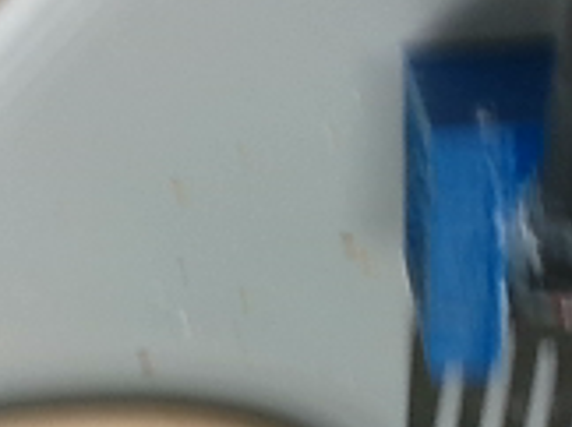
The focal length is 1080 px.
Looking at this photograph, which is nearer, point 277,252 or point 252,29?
point 252,29

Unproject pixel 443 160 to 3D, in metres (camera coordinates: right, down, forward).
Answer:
(0.023, -0.008, 0.158)

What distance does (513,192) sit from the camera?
6.27 inches

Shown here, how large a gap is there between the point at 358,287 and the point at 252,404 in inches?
1.81

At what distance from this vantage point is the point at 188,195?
212 millimetres

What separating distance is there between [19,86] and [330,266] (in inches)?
2.89

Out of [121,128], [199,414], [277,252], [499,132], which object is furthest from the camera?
[199,414]

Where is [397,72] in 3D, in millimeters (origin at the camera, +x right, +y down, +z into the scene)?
(20, -25, 194)

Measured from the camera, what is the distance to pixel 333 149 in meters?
0.205

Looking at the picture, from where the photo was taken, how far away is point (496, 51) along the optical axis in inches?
7.38

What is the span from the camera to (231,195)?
21.3cm

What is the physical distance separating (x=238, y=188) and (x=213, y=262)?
21 mm

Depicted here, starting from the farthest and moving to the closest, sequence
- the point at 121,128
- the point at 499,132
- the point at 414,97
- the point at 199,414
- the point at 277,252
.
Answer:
the point at 199,414, the point at 277,252, the point at 121,128, the point at 414,97, the point at 499,132

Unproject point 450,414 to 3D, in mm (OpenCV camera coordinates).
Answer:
(40, 49, 263)

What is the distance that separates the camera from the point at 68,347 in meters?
0.241

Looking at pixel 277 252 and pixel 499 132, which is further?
pixel 277 252

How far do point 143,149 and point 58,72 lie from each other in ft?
0.072

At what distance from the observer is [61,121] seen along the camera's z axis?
0.199 meters

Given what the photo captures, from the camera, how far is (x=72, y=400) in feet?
0.833

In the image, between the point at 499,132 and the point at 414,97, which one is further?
the point at 414,97

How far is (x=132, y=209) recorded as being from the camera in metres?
0.214

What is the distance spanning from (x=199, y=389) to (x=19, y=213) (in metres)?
0.065
